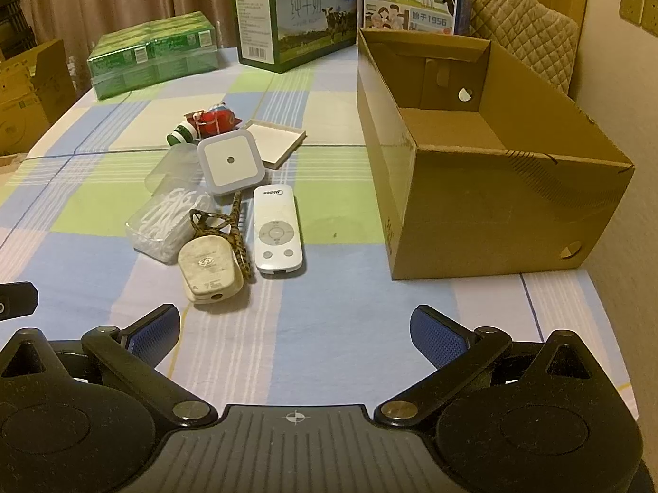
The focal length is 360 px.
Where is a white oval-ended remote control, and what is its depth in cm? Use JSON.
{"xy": [278, 251], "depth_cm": 30.4}
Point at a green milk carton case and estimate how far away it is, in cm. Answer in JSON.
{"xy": [294, 13], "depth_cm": 58.6}
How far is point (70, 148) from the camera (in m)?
0.498
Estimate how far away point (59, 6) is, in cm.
128.4
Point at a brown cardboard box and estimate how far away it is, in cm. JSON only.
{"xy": [505, 180], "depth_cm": 21.3}
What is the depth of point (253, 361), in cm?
24.5
